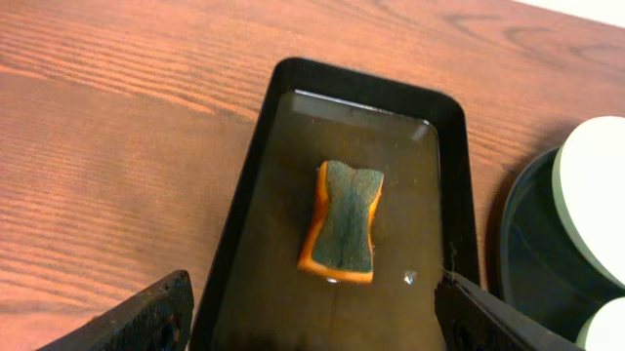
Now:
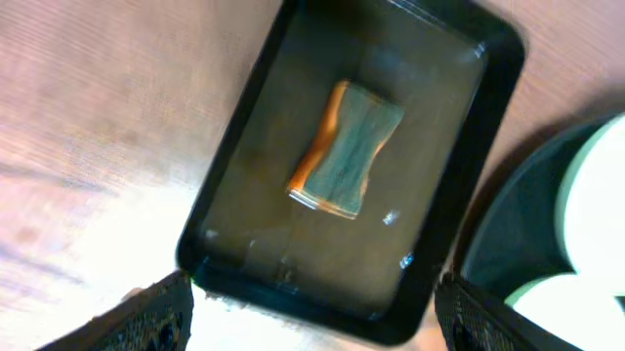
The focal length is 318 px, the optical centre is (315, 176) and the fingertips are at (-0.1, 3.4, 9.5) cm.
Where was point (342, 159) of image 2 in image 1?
[341, 224]
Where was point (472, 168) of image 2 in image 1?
[464, 208]
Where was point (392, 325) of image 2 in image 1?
out of view
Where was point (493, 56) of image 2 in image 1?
[439, 123]
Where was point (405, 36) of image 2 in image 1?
[365, 126]
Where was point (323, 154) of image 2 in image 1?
[322, 223]
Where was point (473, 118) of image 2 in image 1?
[446, 170]
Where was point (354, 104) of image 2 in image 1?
[338, 174]
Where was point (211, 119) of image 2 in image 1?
[214, 219]
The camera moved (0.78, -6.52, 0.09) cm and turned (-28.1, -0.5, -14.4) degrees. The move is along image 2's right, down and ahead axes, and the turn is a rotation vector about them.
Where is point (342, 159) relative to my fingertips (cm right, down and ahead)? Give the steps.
In image 1: (341, 224)
Lens distortion: small
Without the rotation = (341, 224) rotated by (28.1, 0.5, 14.4) degrees = (352, 71)
Disparity in y = 71 − 159 = -88 px
Pixels from centre = 71 − 176 = -105 px
Depth = (focal length × move down − pixels from centre × move ahead) ÷ disparity = (318 × (-6.52) − (-105) × 0.09) ÷ (-88) = (-2073.36 − (-9.45)) ÷ (-88) = -2063.91 ÷ (-88) = 23.5 cm
Right of the camera = (x − centre x) × depth ÷ focal length = (342 − 315) × 23.5 ÷ 318 = 2.0 cm
Down from the camera = (y − centre y) × depth ÷ focal length = (159 − 176) × 23.5 ÷ 318 = -1.3 cm
From the fingertips = (right, down, depth) − fingertips = (2.0, -1.3, 23.5) − (-0.1, 3.4, 9.5) = (2.1, -4.7, 14.0) cm
Between the fingers? no
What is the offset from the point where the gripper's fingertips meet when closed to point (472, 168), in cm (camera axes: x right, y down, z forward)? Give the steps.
In image 1: (464, 208)
Lens distortion: small
Without the rotation = (464, 208) rotated by (28.1, 0.5, 14.4) degrees = (481, 87)
Disparity in y = 87 − 168 = -81 px
Pixels from centre = 87 − 176 = -89 px
Depth = (focal length × move down − pixels from centre × move ahead) ÷ disparity = (318 × (-6.52) − (-89) × 0.09) ÷ (-81) = (-2073.36 − (-8.01)) ÷ (-81) = -2065.35 ÷ (-81) = 25.5 cm
Right of the camera = (x − centre x) × depth ÷ focal length = (472 − 315) × 25.5 ÷ 318 = 12.6 cm
Down from the camera = (y − centre y) × depth ÷ focal length = (168 − 176) × 25.5 ÷ 318 = -0.6 cm
From the fingertips = (right, down, depth) − fingertips = (12.6, -0.6, 25.5) − (-0.1, 3.4, 9.5) = (12.7, -4.0, 16.0) cm
Between the fingers? no
